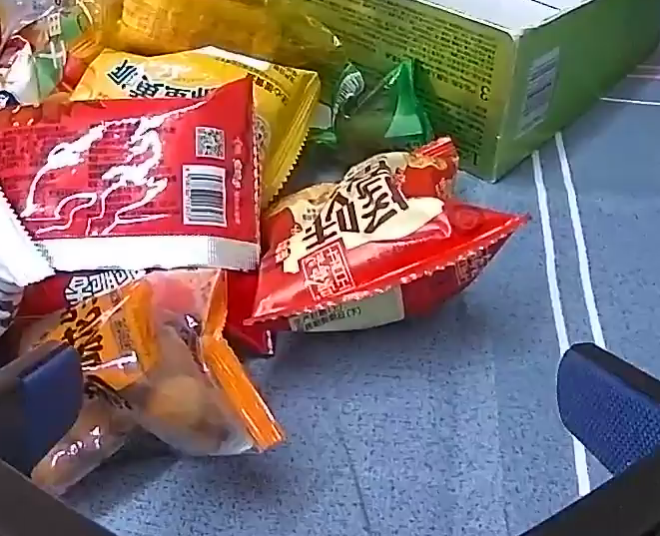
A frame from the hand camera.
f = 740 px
Q: Estimate the distance from the camera to point column 511, row 252. Give it in inches.
A: 10.7 in.
Q: Need to know if point column 103, row 170 is further from the camera than point column 187, row 78. (Y/N)
A: N.
Q: Compare point column 290, row 470 with point column 432, row 68: which one is closer to the camera?
A: Point column 290, row 470.
Q: What's the distance from my viewpoint to point column 288, row 240 in inches?
A: 9.0 in.
Q: Distance of point column 430, row 449 from the lens in inches?
A: 8.1 in.
